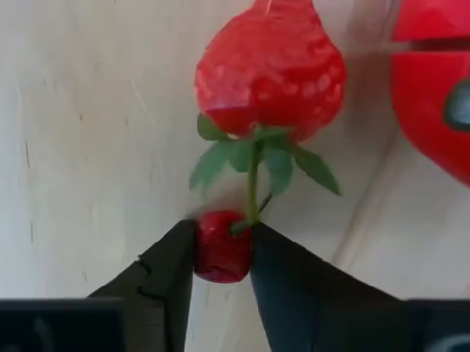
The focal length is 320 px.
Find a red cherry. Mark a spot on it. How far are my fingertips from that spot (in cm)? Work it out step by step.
Where the fingertips would meet: at (221, 234), depth ≈ 11.0 cm
Red cherry: at (222, 248), depth ≈ 9.7 cm
Forward = object depth − fingertip depth = 9.7 − 11.0 = -1.3 cm
Right of the fingertips ≈ -0.1 cm
Down from the fingertips ≈ 0.2 cm
Total distance = √(forward² + right² + down²) = √((-1.3)² + (-0.1)² + 0.2²) = 1.3 cm
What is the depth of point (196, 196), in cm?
10.4
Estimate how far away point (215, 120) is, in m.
0.07
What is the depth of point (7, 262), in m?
0.12
